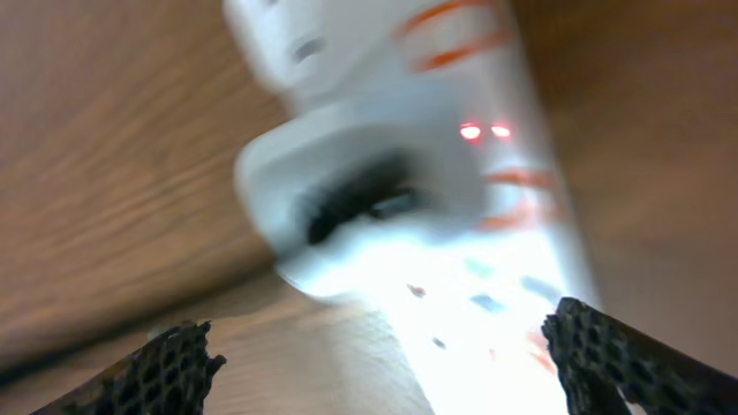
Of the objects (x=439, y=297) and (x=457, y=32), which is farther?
(x=439, y=297)

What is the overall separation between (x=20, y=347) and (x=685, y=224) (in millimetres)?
368

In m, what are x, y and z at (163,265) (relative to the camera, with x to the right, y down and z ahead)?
(-0.103, 0.031, 0.189)

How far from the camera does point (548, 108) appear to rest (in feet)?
0.419

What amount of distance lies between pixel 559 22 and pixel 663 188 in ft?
0.226

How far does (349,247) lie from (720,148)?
0.128m

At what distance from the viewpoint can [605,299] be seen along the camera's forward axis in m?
0.146

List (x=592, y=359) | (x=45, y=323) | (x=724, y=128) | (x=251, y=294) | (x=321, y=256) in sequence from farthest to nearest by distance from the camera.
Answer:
(x=45, y=323) > (x=251, y=294) > (x=724, y=128) > (x=321, y=256) > (x=592, y=359)

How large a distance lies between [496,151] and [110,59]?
0.532 feet

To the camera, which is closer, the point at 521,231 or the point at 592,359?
the point at 592,359

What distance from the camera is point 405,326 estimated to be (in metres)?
0.141

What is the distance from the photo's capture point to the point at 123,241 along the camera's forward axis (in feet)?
0.625

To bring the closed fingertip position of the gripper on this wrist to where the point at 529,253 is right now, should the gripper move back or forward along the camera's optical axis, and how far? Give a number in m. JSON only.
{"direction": "forward", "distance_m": 0.028}

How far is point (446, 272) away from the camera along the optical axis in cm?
12.9

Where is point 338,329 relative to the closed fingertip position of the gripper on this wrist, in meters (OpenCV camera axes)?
(-0.013, 0.023, 0.081)

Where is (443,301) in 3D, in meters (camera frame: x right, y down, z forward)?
(0.028, 0.034, 0.133)

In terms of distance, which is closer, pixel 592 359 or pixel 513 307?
pixel 592 359

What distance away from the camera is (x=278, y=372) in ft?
0.639

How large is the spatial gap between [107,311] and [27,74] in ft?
0.420

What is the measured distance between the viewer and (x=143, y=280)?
196mm

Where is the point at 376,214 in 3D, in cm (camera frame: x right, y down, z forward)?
(0.3, 0.2, 9.0)

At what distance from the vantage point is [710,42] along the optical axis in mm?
115

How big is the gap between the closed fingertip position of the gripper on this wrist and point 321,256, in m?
0.025

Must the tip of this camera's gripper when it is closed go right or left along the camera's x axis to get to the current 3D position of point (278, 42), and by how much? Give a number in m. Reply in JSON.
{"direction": "left", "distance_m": 0.026}

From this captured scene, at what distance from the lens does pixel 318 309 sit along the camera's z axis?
175 millimetres

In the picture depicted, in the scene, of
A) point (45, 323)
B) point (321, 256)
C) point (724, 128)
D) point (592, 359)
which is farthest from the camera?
point (45, 323)

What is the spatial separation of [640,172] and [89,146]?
0.765 ft
